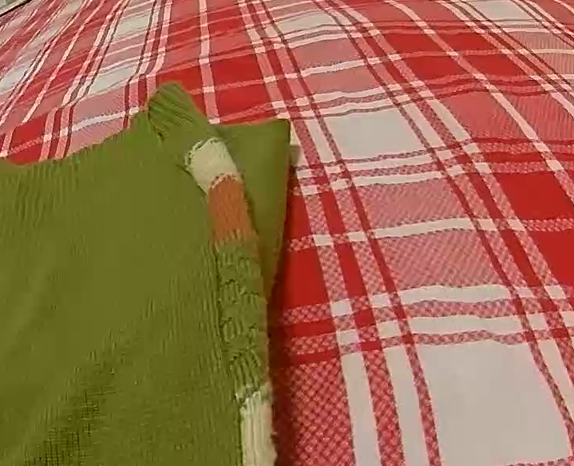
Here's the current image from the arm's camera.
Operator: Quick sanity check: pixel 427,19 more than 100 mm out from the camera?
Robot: Yes.
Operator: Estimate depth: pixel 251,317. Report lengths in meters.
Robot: 0.137 m.
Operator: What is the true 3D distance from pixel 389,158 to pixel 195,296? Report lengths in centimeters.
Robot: 11.6 cm.
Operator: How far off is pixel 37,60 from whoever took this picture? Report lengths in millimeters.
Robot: 509 mm.
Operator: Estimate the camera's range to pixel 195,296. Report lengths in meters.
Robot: 0.149 m.
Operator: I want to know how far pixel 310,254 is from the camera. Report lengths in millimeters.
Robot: 184 mm.
